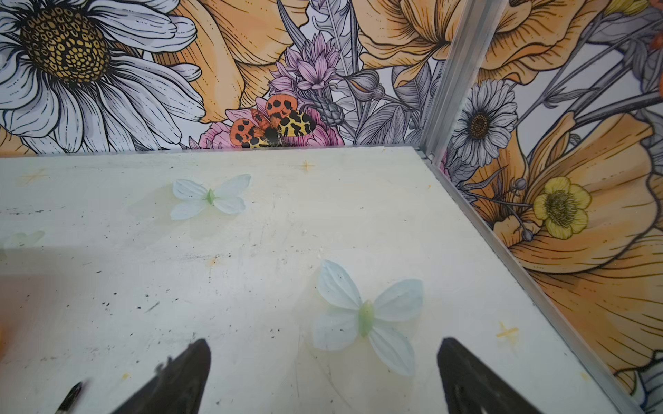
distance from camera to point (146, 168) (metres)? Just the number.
0.35
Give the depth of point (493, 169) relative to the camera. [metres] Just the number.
0.35
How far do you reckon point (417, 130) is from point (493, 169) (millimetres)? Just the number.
166
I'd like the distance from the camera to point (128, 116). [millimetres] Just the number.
377
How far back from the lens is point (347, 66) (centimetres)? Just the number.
38
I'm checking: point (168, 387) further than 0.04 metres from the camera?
yes
